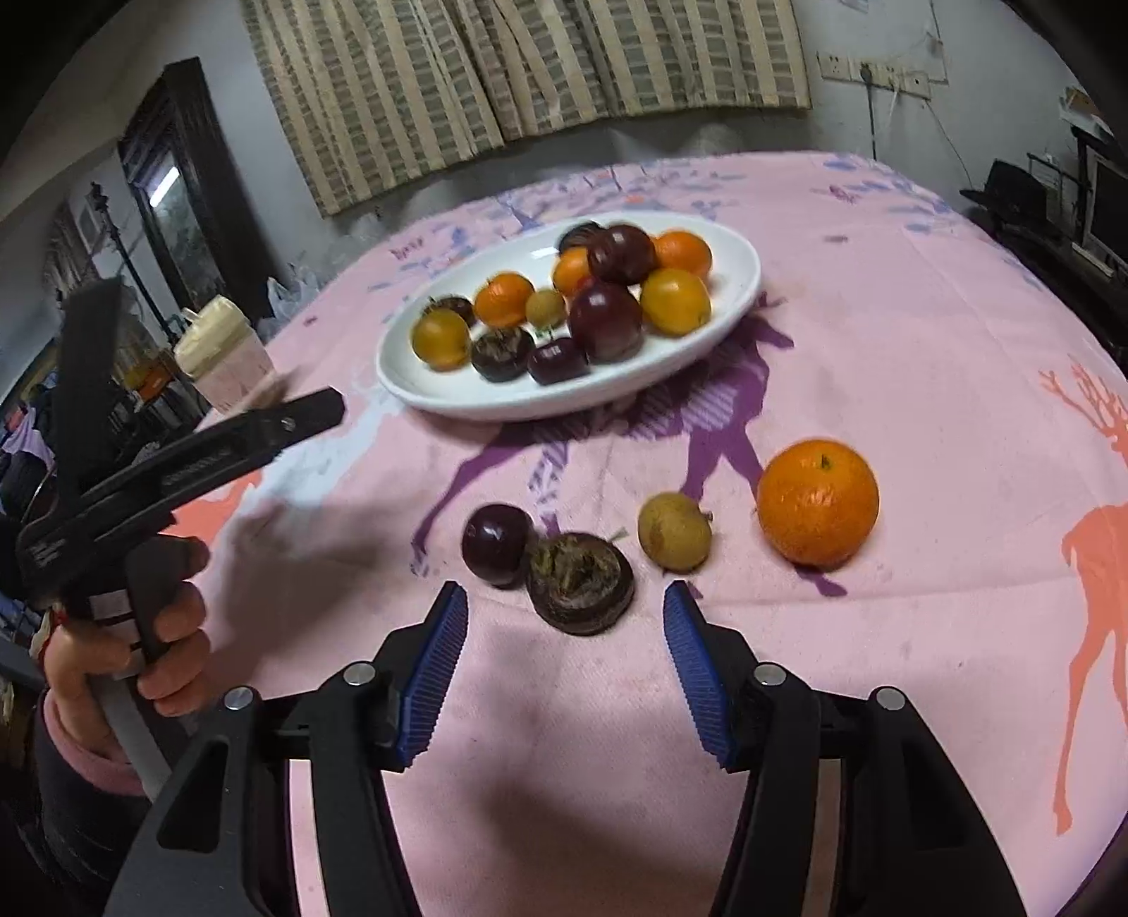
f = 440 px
To crop this photo so the plum is cut out but the longan stays in, which side should be trimmed: right or left? Answer: Left.
To shift a digital zoom from framing the flat dark fruit located at [581, 582] to framing the orange located at [818, 502], which horizontal direction must the view pan in the image, right or left? Answer: Right.
When pixel columns are numbered from the right, which object has the smaller column index, the plum or the orange located at [818, 502]? Answer: The orange.
